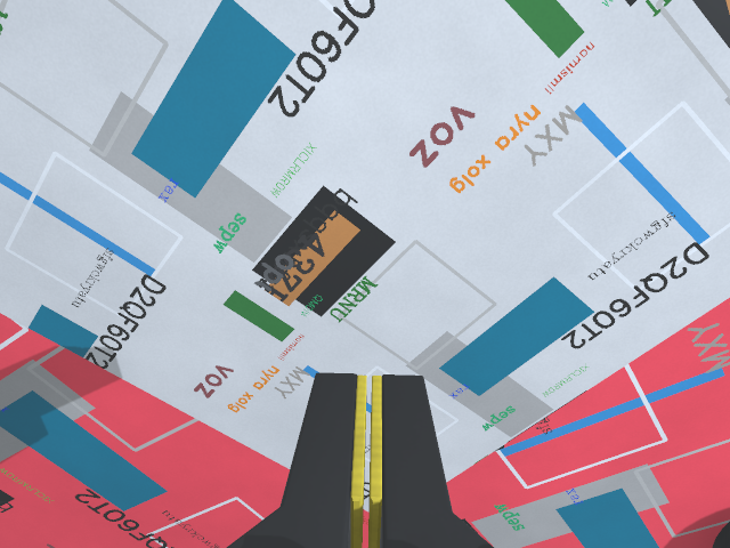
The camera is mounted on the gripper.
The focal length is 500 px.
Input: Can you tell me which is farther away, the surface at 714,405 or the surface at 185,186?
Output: the surface at 714,405
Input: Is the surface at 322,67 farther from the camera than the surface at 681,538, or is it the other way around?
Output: the surface at 681,538
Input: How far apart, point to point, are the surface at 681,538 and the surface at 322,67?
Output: 26.0 cm
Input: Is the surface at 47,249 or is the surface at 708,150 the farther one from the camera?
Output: the surface at 47,249
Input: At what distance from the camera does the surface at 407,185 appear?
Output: 14.7 cm
